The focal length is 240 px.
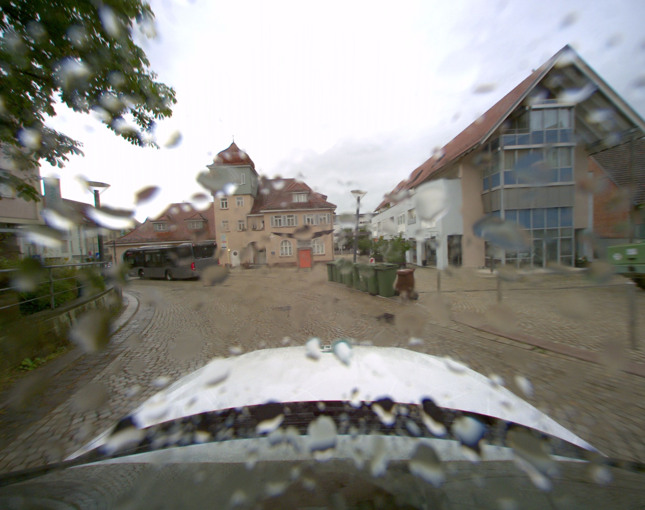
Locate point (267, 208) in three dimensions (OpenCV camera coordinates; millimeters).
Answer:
(-7343, -5490, 29756)

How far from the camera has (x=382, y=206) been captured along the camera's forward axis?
43907 mm

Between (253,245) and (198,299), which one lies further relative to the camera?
(253,245)

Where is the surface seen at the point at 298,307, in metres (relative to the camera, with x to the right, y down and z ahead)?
(-0.93, 1.72, 7.78)

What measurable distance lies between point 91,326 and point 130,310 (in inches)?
112

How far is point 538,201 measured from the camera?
17.3 meters

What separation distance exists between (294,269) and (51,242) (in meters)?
47.6

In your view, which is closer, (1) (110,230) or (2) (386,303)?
(2) (386,303)

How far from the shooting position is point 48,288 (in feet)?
16.0

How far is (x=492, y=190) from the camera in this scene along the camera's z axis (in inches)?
720

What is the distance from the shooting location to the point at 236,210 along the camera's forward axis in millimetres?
32554

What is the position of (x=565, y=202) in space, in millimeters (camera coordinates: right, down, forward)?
(17153, -3624, 17357)

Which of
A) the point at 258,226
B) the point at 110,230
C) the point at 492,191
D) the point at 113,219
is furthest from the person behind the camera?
the point at 113,219

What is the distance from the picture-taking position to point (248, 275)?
65.6 ft

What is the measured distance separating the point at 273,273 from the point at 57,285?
1646cm

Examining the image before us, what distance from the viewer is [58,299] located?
4925mm

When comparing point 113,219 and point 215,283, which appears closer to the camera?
point 215,283

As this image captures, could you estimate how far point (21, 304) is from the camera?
4114mm

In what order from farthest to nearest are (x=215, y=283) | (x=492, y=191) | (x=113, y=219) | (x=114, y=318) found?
(x=113, y=219), (x=492, y=191), (x=215, y=283), (x=114, y=318)

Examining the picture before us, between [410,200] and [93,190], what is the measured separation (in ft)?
83.8

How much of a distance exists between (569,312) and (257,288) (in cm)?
1202

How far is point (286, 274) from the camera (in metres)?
20.0

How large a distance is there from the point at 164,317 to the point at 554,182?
79.5 feet
